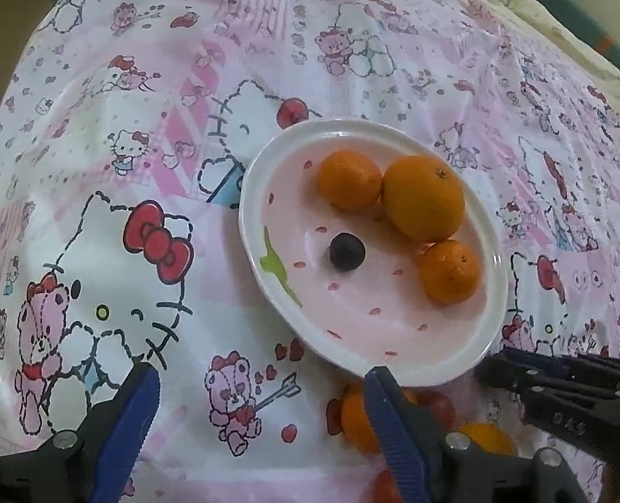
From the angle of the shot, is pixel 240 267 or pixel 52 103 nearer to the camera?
pixel 240 267

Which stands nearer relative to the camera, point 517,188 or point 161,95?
point 161,95

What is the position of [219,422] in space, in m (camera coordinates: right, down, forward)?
(-0.043, 0.085, 0.155)

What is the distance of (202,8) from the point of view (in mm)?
285

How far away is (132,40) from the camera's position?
0.25 meters

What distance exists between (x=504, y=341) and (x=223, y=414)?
0.21 metres

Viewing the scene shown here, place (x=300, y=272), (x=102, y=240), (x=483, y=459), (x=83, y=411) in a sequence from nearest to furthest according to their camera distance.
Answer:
(x=483, y=459), (x=83, y=411), (x=102, y=240), (x=300, y=272)

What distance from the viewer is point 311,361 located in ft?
0.61

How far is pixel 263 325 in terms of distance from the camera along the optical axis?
18.2 centimetres

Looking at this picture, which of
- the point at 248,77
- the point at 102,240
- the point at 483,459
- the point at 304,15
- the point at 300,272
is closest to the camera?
the point at 483,459

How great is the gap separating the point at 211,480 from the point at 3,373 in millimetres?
129

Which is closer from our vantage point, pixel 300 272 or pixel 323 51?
pixel 300 272

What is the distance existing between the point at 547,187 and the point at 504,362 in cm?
23.2

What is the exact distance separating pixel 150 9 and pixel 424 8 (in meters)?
0.44

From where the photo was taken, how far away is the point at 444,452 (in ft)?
0.23

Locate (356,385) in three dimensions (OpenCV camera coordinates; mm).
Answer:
(27, 73, 183)

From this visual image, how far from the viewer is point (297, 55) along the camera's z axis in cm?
30.7

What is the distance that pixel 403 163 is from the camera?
0.23 m

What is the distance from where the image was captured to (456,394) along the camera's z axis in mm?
205

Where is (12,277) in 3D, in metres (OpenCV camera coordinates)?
(-0.171, 0.012, 0.149)

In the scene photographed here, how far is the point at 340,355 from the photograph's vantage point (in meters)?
0.17

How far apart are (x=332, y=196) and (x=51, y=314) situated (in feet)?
0.61

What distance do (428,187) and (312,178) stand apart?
8.1 centimetres
